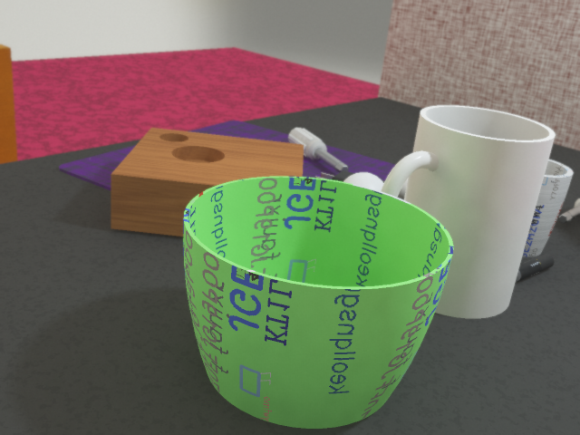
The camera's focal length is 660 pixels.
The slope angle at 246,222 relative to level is 83°.
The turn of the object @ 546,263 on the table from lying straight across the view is 40°.
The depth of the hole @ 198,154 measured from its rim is 12 millimeters.
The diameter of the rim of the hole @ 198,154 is 40 millimeters.
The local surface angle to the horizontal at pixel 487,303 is 90°.
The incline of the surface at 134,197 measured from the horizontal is 90°.
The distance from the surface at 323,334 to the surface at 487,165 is 160 millimeters.
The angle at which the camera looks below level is 23°.
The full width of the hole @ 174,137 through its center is 23 millimeters.
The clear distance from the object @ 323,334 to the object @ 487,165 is 8 millimeters.
